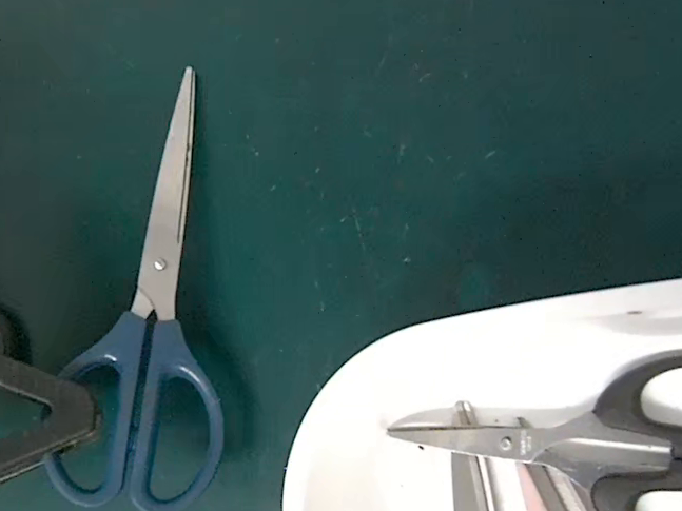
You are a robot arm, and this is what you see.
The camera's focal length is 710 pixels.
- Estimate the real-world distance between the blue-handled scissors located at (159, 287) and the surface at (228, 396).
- Around 5.0 centimetres, point to point.
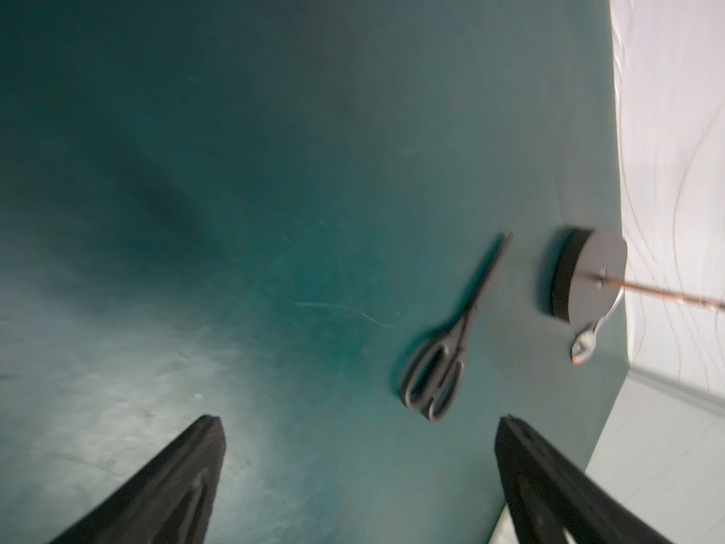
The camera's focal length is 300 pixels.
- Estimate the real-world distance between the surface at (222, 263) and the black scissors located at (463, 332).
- Around 20.4 centimetres, point to point.
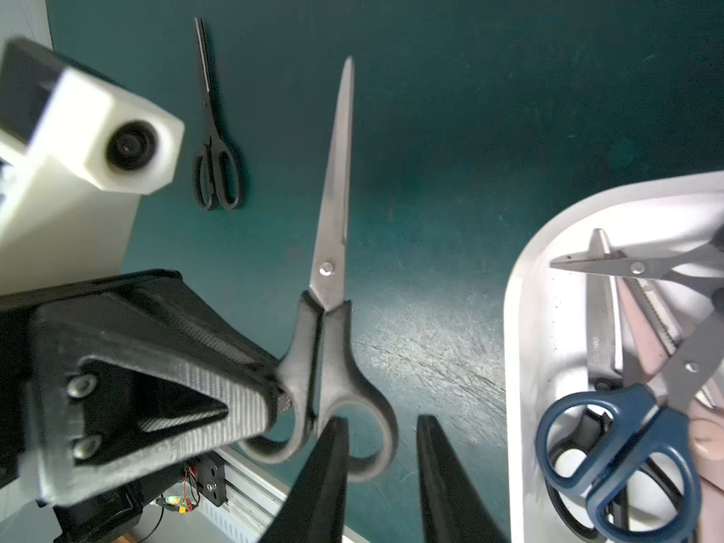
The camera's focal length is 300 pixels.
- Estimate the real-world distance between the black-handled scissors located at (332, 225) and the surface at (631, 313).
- Around 16.5 centimetres, point to point.
